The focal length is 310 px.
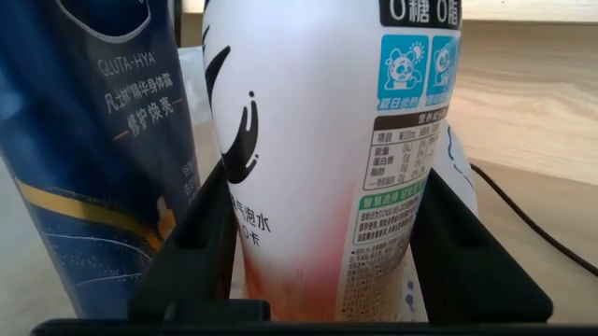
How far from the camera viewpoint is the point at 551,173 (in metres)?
0.331

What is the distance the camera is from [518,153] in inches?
13.36

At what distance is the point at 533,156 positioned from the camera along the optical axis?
334 millimetres

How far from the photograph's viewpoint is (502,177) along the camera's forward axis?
356mm

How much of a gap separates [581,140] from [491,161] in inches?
3.15

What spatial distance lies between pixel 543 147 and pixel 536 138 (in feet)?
0.041

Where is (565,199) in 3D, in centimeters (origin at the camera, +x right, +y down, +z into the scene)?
(29.3, 3.5, 33.2)

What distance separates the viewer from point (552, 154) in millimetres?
325

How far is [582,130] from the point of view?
30.5 cm

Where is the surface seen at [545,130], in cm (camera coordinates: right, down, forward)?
(26.0, -3.9, 32.0)

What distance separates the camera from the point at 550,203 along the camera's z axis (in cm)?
34.0

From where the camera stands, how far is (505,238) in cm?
30.7

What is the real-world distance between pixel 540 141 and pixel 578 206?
83 millimetres

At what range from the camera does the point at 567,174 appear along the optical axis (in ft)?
1.065

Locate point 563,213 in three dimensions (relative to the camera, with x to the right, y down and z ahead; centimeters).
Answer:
(29.4, 5.1, 33.6)
